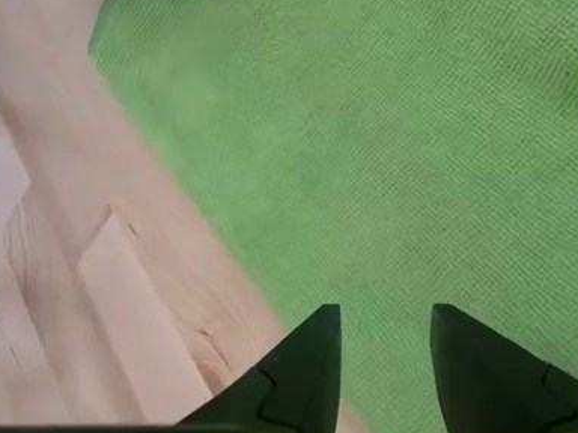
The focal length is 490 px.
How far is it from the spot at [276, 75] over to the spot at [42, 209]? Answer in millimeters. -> 187 millimeters
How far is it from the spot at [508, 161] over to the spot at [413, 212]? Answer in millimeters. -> 37 millimeters
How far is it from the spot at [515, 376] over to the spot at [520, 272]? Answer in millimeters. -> 87 millimeters
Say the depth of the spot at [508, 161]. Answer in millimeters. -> 153 millimeters
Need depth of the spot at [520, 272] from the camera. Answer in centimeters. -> 14 centimeters
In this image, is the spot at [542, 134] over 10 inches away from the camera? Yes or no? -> no
